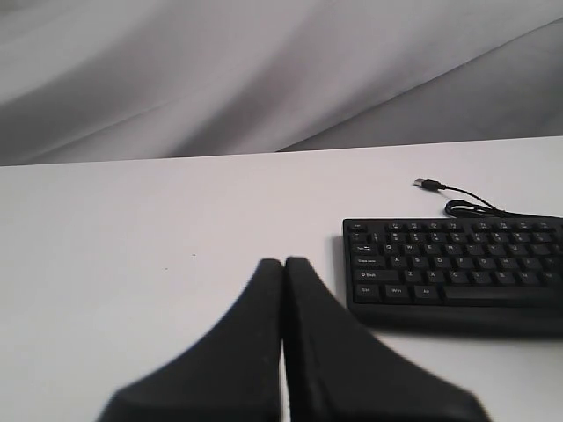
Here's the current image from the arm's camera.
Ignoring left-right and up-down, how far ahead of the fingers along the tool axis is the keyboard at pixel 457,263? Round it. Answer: It's 23 centimetres.
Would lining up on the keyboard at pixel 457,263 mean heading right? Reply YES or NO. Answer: YES
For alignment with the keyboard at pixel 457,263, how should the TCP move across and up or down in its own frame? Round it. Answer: It's 15 centimetres right and 12 centimetres down in the gripper's frame.
